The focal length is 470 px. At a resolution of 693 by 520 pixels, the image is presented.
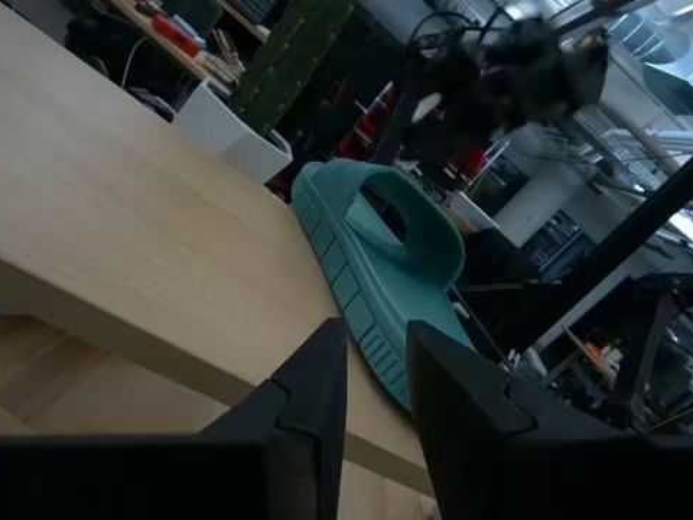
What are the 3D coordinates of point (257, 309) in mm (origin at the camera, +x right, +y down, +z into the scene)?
(-38, 21, 197)

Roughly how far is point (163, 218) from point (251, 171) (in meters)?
0.35

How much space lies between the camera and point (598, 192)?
4.39m

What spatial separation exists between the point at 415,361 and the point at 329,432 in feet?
0.10

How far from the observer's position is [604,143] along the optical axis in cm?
434.6

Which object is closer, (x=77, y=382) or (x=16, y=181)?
(x=16, y=181)

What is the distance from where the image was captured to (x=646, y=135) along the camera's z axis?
13.909ft

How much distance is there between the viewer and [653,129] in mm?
4222

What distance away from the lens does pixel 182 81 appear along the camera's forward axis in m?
2.44

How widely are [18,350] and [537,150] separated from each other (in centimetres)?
475.9

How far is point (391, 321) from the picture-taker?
0.22 m

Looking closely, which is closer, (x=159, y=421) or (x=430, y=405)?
(x=430, y=405)

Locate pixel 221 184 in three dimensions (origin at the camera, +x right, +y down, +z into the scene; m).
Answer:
(-0.078, -0.047, 0.291)

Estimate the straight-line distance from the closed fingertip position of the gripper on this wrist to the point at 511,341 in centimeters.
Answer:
79.3

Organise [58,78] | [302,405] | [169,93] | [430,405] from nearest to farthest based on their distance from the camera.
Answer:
[302,405], [430,405], [58,78], [169,93]

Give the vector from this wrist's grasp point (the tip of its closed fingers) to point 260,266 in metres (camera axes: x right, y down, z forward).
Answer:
(-0.050, -0.017, 0.124)

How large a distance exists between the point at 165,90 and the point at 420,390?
107.90 inches

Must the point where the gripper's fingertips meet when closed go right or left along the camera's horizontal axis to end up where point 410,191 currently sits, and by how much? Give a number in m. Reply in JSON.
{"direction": "right", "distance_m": 0.035}

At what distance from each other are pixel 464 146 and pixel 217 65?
202.5 cm

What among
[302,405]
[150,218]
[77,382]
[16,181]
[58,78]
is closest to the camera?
[302,405]

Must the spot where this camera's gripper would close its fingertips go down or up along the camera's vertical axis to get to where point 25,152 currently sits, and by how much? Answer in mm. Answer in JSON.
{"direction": "up", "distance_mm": 60}

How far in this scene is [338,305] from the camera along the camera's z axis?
0.26 m

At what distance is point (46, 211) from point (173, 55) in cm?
220.5

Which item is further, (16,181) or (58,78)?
(58,78)

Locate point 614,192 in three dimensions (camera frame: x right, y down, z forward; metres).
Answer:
(2.482, -0.621, 4.382)

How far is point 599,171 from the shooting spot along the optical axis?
4.38 metres

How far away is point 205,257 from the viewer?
0.20 metres
